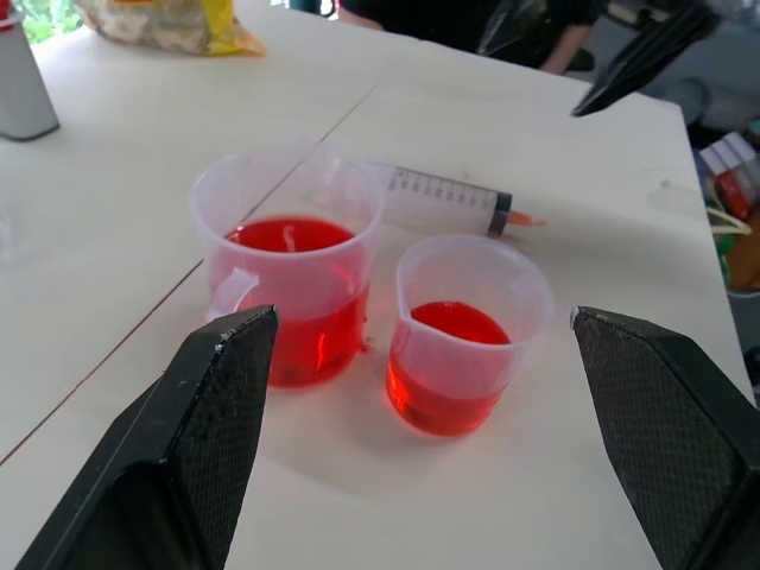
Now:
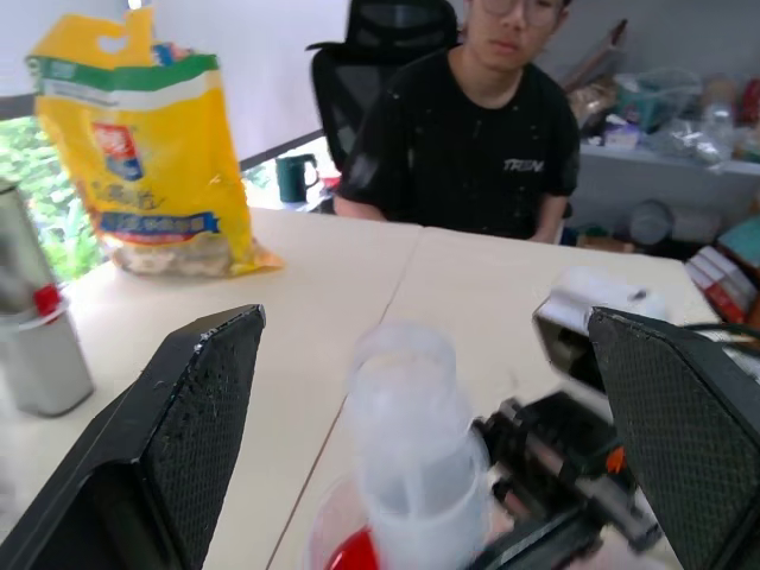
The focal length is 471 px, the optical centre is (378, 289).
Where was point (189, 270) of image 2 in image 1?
[164, 40]
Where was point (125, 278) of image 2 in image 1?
[100, 42]
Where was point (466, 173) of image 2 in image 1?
out of view
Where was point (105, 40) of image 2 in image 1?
out of view
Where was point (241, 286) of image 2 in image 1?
[219, 68]
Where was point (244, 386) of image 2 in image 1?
on the gripper
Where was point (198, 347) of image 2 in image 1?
on the gripper
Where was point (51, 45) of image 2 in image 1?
out of view
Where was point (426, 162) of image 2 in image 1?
out of view
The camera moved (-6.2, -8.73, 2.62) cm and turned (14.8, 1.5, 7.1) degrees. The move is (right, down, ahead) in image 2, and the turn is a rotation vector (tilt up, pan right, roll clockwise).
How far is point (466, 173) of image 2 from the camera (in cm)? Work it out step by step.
Same point in image 1: out of view, so can't triangulate
Depth by eye ≈ 94.6 cm
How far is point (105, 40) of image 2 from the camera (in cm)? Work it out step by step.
Same point in image 1: out of view, so can't triangulate
Depth by eye ≈ 44.5 cm
